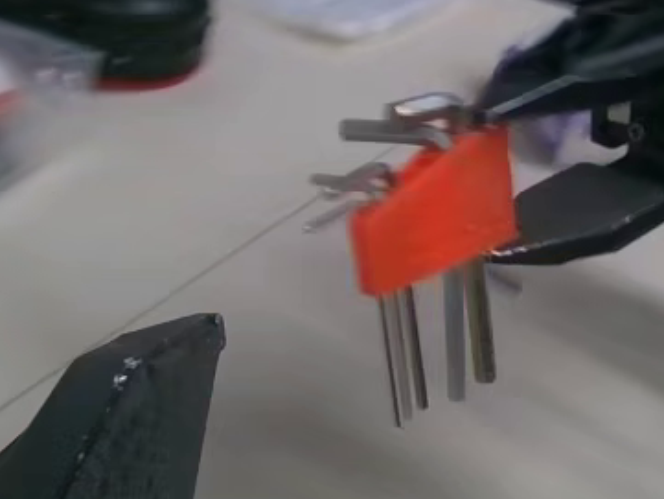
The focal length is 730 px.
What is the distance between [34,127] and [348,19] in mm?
286

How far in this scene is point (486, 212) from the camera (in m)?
0.143

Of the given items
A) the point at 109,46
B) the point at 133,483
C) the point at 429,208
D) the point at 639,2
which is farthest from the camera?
the point at 109,46

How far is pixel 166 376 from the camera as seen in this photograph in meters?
0.082

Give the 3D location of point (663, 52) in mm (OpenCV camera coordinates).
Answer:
(75, -45, 159)

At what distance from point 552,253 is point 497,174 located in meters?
0.044

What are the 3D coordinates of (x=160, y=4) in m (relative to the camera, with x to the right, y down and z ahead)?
(-0.104, -0.150, 0.463)

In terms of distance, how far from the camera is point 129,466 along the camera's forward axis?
72 millimetres

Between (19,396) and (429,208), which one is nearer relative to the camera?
(429,208)

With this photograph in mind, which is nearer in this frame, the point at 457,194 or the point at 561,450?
the point at 457,194

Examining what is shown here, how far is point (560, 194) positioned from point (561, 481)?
11.6cm

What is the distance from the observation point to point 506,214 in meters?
0.147

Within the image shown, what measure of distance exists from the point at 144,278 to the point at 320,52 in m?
0.282

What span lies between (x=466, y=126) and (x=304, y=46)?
43.2 centimetres

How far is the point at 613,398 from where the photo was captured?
282 millimetres

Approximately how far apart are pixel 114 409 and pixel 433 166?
8.1cm

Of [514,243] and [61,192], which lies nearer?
[514,243]

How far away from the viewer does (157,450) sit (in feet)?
0.257

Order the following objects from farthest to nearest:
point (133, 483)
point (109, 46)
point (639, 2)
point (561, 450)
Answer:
1. point (109, 46)
2. point (561, 450)
3. point (639, 2)
4. point (133, 483)

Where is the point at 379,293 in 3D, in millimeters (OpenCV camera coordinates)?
(9, 8, 134)

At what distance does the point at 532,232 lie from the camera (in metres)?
0.179

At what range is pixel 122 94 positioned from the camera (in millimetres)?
458

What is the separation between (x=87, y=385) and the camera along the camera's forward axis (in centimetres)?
7.4
